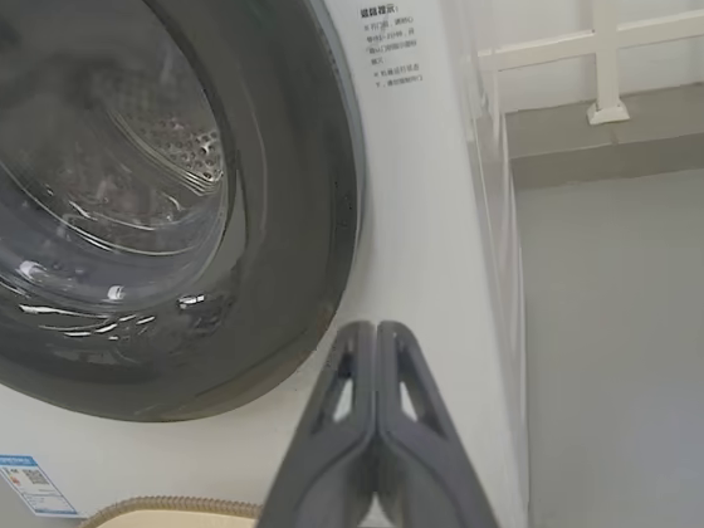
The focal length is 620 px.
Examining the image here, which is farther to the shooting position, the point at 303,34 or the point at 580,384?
the point at 580,384

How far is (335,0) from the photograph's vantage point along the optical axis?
331mm

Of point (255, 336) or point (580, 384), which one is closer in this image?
point (255, 336)

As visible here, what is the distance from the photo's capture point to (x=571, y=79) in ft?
3.66

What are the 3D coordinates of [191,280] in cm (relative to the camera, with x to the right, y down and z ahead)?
(-11.7, 1.2, 45.4)

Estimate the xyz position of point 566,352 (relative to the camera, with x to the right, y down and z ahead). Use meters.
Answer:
(0.256, 0.106, 0.741)

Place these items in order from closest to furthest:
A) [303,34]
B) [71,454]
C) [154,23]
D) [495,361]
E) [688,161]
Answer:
[303,34] < [154,23] < [495,361] < [71,454] < [688,161]

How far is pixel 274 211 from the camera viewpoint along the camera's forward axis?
14.59 inches

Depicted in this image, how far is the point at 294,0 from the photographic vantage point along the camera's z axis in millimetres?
304

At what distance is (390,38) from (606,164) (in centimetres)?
82.4

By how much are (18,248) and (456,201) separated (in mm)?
373

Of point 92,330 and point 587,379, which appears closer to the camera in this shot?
point 92,330

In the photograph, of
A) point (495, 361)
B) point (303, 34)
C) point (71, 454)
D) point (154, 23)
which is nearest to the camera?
point (303, 34)

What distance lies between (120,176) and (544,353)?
0.53 meters

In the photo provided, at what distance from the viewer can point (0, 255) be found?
0.51m

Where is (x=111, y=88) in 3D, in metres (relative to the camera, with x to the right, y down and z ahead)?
(-0.168, -0.123, 0.426)

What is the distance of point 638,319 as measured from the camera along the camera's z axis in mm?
767

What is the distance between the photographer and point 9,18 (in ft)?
1.31

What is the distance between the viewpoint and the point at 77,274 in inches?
20.03

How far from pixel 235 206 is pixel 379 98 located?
11.3 centimetres

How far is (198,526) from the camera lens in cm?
52.3

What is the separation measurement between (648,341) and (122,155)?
2.003 ft

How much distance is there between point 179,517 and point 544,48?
0.91 metres
